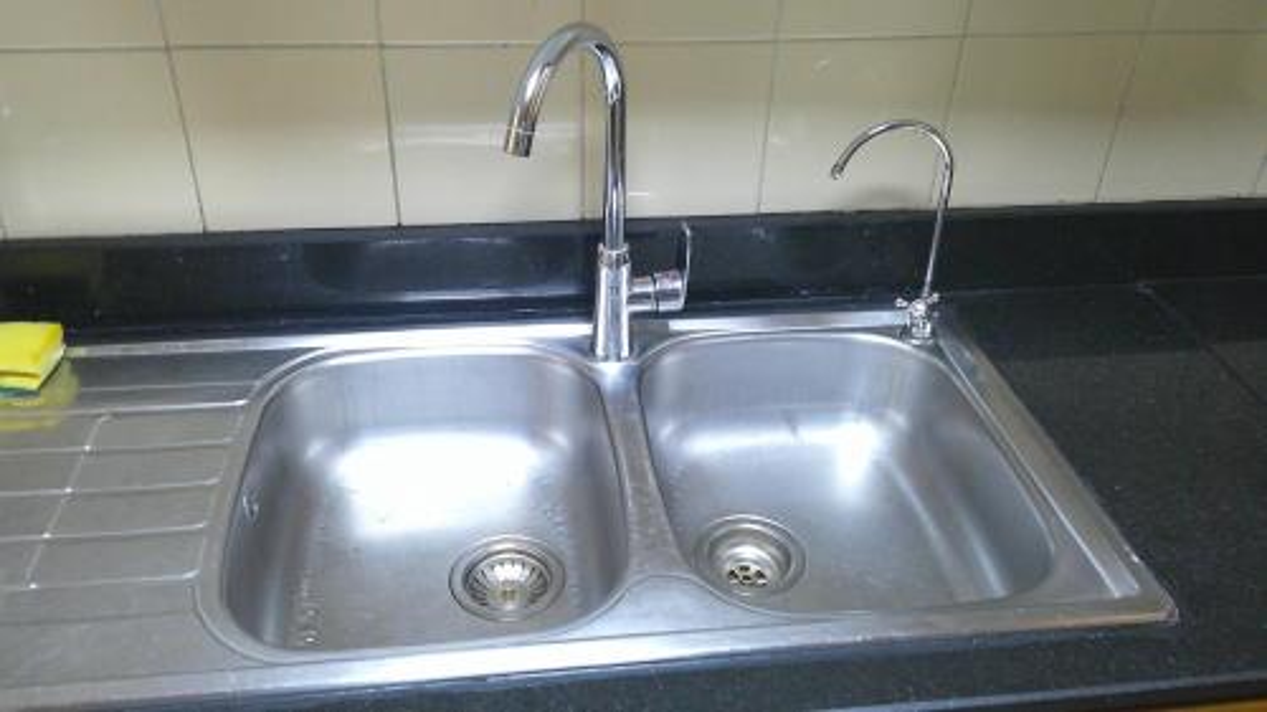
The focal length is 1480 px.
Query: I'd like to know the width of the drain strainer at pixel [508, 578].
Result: That'd be about 0.3 feet.
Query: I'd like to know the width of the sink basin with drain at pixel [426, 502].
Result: That'd be about 1.2 feet.
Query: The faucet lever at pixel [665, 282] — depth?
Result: Depth: 4.7 feet.
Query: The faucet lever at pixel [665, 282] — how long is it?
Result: I'd say 0.3 feet.
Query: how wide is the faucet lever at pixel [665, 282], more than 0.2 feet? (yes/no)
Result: no
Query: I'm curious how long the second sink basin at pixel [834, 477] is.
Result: Somewhere around 1.4 feet.
